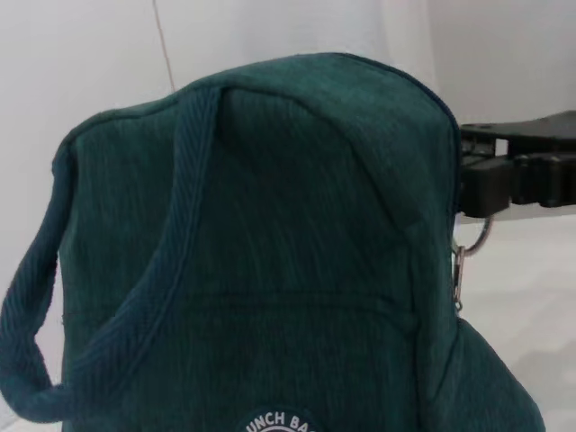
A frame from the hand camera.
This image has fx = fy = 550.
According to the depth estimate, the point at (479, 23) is 57.5 in from the camera.
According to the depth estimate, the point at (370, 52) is 43.2 in from the camera.
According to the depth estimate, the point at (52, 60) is 18.8 in from the camera.
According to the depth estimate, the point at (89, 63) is 20.1 in from the camera.
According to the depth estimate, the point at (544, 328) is 16.8 in from the camera.
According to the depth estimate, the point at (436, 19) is 59.1 in from the camera.
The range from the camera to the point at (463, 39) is 58.4 in.
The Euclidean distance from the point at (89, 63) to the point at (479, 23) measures 48.6 in.
